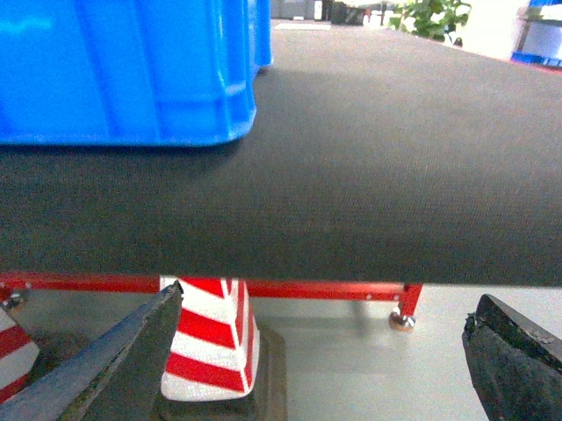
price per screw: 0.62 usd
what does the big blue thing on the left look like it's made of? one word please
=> plastic
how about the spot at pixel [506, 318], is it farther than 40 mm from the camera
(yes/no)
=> Yes
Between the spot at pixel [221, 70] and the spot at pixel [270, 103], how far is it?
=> 146 mm or so.
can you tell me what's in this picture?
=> a gripper's two dark fingers point toward a dark flat surface with a big blue container-like object on its left, and a red and white striped object sits below it near a grey floor.
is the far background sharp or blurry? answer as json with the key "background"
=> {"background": "blurry"}
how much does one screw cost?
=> 0.62 usd
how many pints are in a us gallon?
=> 8 pints
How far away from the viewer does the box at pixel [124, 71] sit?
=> 177 mm or so.
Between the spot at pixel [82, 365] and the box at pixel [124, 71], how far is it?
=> Around 156 mm, point to point.
